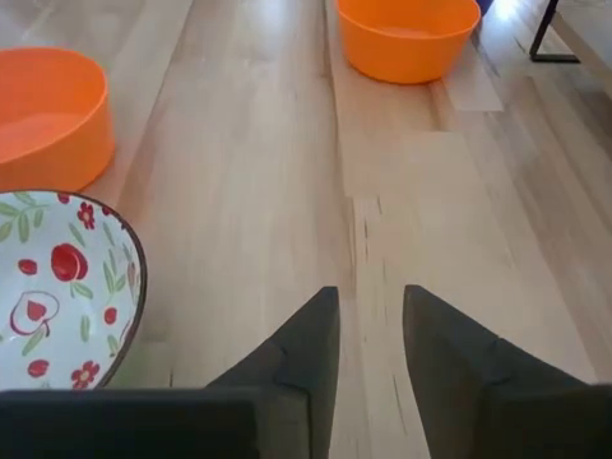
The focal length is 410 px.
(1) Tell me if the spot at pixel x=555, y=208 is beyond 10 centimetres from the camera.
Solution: yes
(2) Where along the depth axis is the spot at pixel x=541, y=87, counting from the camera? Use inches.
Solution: Its depth is about 13.1 inches.
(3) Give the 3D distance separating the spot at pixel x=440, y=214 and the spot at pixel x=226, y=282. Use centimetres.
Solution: Approximately 13.0 centimetres.
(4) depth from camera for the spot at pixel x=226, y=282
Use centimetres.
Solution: Roughly 21.9 centimetres from the viewpoint.
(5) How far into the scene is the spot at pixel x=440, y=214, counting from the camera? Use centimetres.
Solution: It's about 24.6 centimetres away.
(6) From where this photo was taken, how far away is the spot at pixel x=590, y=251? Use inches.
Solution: It's 8.9 inches away.
